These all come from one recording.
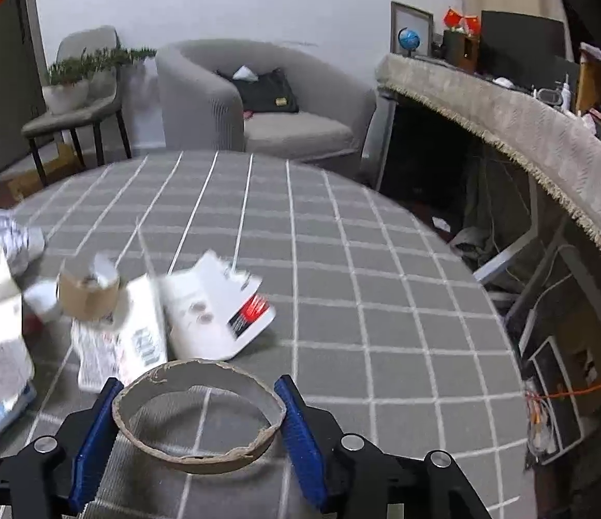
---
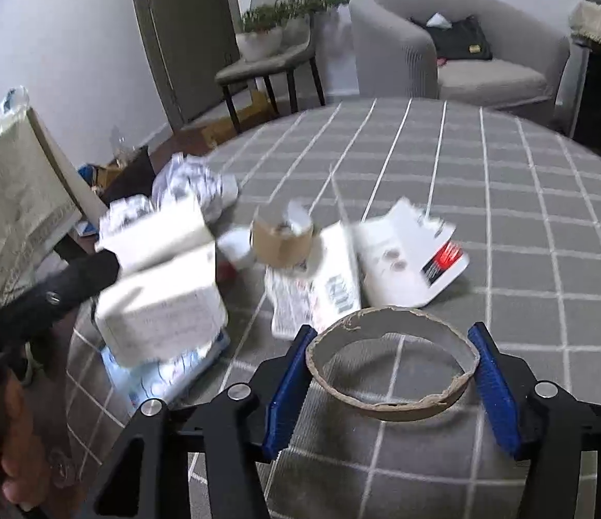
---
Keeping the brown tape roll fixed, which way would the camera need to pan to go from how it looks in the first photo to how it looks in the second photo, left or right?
Left.
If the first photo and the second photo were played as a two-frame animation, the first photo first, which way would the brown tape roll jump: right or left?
Right.
